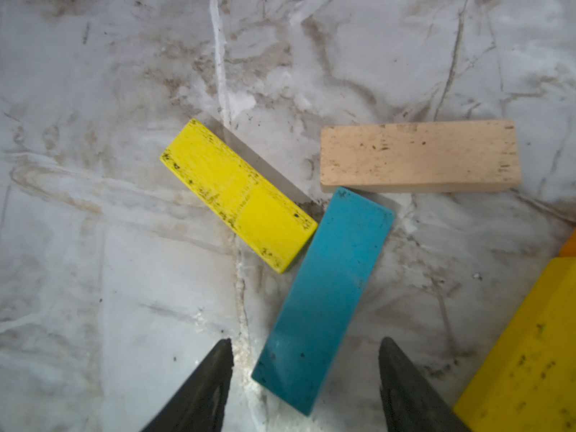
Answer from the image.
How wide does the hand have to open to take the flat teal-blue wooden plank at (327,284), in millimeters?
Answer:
Roughly 29 millimetres.
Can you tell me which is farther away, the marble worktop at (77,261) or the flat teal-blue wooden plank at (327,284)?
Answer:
The marble worktop.
